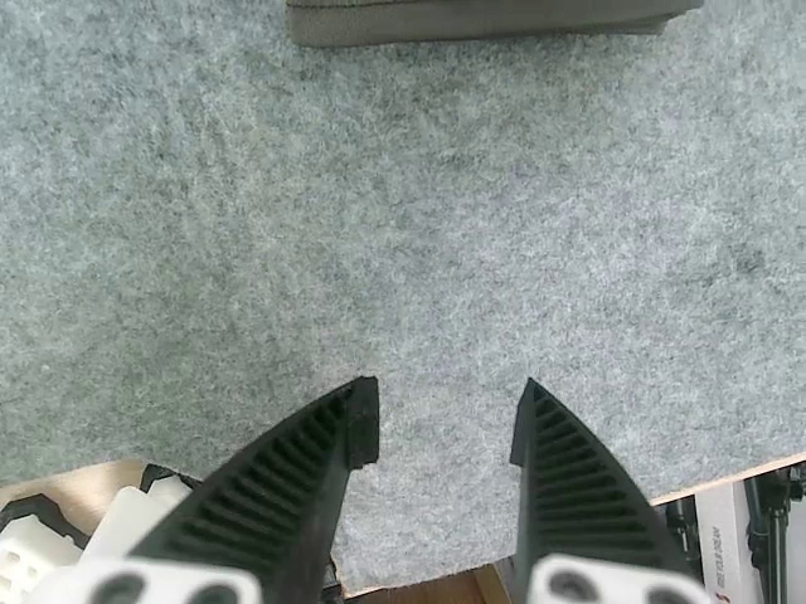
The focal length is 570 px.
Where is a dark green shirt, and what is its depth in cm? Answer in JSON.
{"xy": [477, 20], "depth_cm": 19.0}
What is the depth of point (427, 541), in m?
0.251
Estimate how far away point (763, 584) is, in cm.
97.6
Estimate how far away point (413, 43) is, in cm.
20.1
